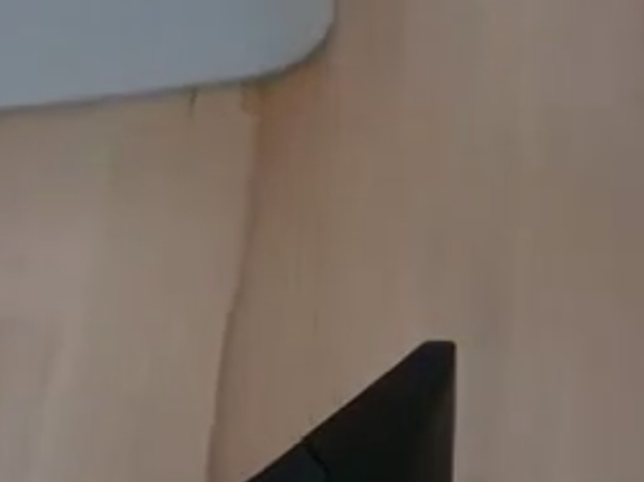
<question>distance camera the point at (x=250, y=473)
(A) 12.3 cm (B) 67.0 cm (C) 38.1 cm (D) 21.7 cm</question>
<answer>(D) 21.7 cm</answer>
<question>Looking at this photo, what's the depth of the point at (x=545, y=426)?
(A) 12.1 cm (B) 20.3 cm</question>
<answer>(B) 20.3 cm</answer>
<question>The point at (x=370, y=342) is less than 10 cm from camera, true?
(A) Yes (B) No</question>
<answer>(B) No</answer>
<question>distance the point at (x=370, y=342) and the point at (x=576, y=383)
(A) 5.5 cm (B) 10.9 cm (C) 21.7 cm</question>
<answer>(A) 5.5 cm</answer>
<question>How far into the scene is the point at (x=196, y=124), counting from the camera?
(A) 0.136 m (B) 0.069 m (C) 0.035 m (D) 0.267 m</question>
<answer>(D) 0.267 m</answer>
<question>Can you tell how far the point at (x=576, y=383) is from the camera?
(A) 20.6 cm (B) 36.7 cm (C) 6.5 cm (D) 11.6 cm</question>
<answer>(A) 20.6 cm</answer>
